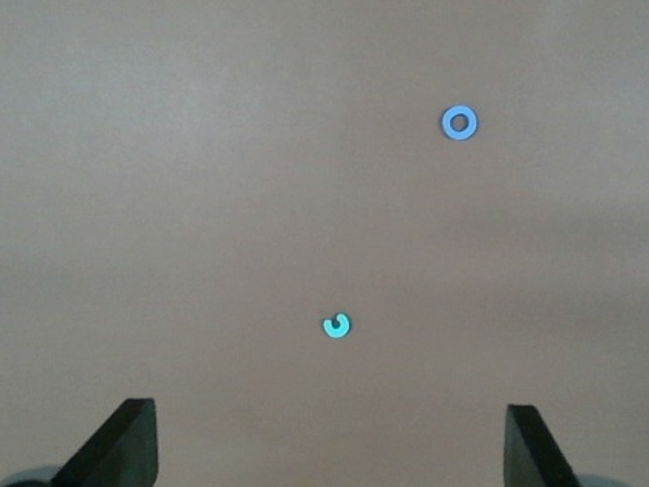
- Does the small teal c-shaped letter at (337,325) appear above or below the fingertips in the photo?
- In the photo, the small teal c-shaped letter at (337,325) is above the fingertips.
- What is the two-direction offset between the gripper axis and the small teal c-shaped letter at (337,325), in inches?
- Go 0.9 inches left and 3.7 inches down.
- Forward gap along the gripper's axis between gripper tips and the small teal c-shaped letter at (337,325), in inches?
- Looks like 16.9 inches.
